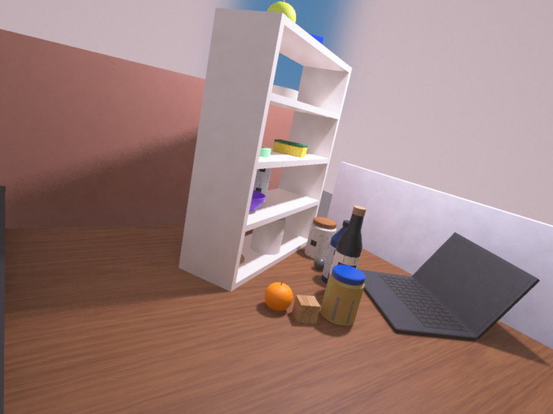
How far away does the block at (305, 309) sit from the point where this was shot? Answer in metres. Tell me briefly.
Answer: Looks like 0.733 m.
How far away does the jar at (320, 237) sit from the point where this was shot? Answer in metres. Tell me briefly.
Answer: Looks like 1.075 m.
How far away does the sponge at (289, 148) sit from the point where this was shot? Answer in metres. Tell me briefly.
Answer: Looks like 1.009 m.
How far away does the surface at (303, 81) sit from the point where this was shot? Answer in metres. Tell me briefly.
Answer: Looks like 1.160 m.
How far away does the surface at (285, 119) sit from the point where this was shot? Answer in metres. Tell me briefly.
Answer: Looks like 1.424 m.
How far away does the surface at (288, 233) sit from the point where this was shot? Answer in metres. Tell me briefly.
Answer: Looks like 1.248 m.
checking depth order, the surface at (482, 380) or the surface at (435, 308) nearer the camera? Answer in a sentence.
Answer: The surface at (482, 380) is the nearer one.
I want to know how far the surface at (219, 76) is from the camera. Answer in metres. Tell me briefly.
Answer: Depth: 0.746 m.
